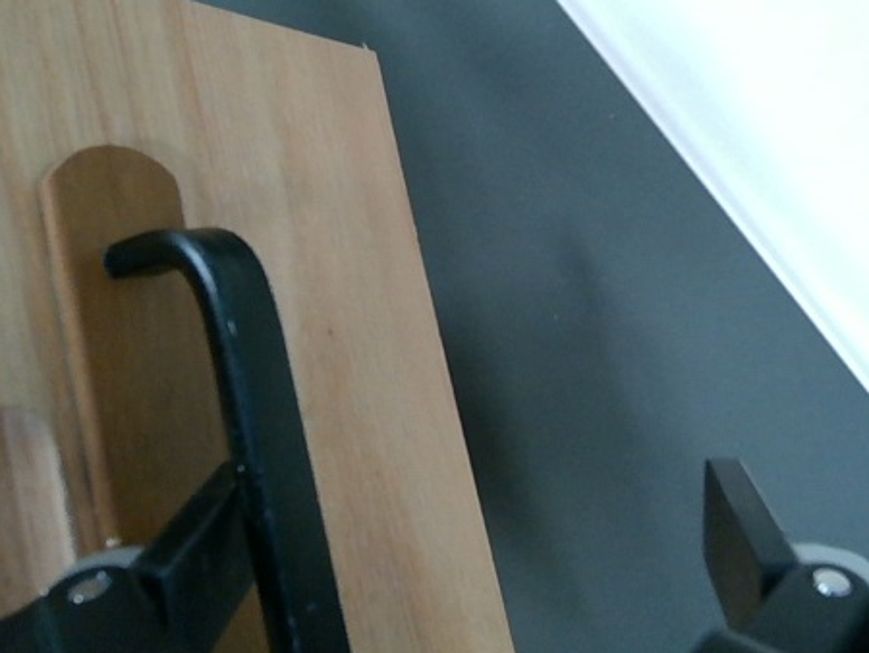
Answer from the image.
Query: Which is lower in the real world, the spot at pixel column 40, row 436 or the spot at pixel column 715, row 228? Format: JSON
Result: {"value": "spot at pixel column 715, row 228"}
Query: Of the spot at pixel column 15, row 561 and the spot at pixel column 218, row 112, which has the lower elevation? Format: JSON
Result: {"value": "spot at pixel column 218, row 112"}
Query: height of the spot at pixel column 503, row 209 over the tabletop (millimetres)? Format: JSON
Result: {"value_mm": 0}
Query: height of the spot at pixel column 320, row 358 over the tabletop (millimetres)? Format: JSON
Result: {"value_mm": 218}
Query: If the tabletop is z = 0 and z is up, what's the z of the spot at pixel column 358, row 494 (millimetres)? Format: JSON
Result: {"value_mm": 218}
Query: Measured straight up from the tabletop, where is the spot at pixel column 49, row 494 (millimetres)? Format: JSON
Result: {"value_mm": 291}
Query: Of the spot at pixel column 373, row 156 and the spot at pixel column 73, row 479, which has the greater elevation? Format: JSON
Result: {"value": "spot at pixel column 73, row 479"}
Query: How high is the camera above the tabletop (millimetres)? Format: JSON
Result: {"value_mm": 366}
